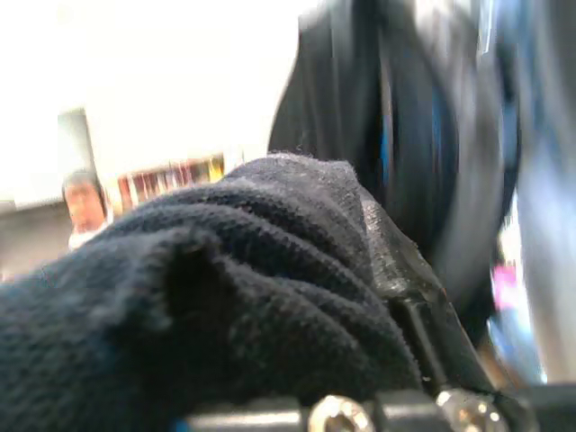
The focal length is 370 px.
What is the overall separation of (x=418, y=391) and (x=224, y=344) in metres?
0.04

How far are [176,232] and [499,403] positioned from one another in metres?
0.07

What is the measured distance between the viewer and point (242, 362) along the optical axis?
0.07 meters

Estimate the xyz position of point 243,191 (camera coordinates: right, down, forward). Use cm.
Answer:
(-0.8, -0.4, 6.6)

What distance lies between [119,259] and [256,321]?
0.03m

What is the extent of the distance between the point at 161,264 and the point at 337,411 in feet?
0.13

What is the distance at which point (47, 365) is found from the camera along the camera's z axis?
5.8 cm

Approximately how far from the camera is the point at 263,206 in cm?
6.5

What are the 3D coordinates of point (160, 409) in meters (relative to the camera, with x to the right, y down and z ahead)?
(-0.022, 0.033, 0.061)

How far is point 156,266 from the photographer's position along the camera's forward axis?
67 millimetres

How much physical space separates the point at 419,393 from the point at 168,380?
1.76 inches

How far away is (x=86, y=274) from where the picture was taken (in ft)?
0.22

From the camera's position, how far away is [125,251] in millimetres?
70

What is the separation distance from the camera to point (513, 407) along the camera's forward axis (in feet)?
0.21

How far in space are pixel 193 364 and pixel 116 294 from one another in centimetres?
1.8

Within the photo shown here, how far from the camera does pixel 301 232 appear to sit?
64mm

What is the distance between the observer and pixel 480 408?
0.219ft

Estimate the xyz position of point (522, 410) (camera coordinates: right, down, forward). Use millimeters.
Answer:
(42, 36, 65)
